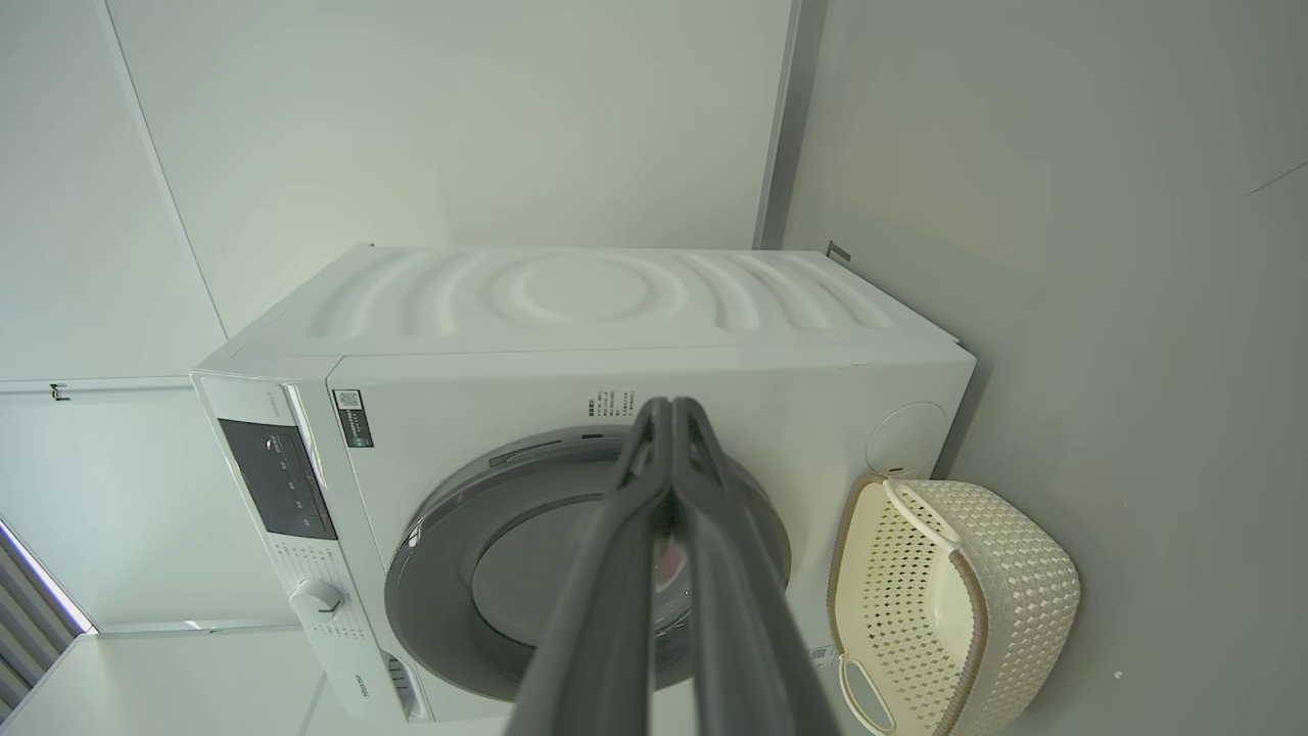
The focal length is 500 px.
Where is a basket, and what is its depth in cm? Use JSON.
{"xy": [965, 568], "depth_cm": 41.2}
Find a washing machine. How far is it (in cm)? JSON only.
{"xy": [424, 397], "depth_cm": 45.3}
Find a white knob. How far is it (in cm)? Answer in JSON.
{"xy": [315, 599], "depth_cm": 51.3}
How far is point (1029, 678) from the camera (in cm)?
42.6
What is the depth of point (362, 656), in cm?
58.5
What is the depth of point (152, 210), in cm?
83.5
